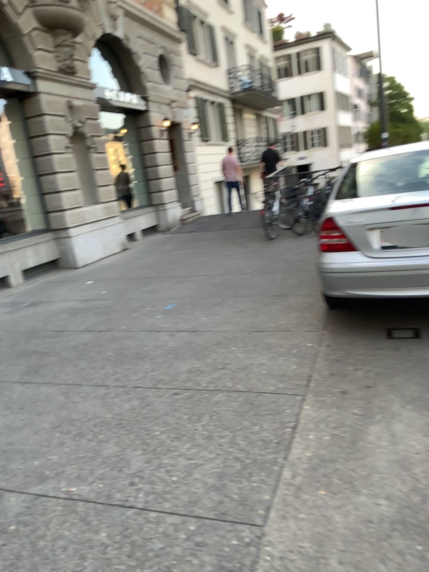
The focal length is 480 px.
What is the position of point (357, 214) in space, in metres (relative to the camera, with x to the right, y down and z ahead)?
(1.05, -0.51, 3.50)

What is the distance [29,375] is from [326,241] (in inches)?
102

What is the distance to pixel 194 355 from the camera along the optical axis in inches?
151

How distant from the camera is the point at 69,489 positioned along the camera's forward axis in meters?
2.32

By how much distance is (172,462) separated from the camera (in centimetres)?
242

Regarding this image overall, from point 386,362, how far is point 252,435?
1.27 m

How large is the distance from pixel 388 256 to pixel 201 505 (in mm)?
2231

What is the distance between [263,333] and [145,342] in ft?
3.48

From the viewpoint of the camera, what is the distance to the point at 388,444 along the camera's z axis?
7.78ft

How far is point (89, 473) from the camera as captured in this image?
2422 millimetres

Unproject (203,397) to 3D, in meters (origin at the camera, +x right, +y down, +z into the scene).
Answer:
(-0.08, 0.73, 3.08)

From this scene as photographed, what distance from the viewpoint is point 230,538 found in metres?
1.89

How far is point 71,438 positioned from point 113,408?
0.36 m

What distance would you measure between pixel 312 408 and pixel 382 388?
495 millimetres

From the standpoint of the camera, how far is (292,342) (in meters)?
3.86

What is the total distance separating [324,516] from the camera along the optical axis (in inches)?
76.7

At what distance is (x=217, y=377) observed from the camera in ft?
11.0

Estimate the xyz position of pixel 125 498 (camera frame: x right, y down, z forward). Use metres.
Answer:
(-0.42, 0.99, 2.20)

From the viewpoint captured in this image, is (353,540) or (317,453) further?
(317,453)
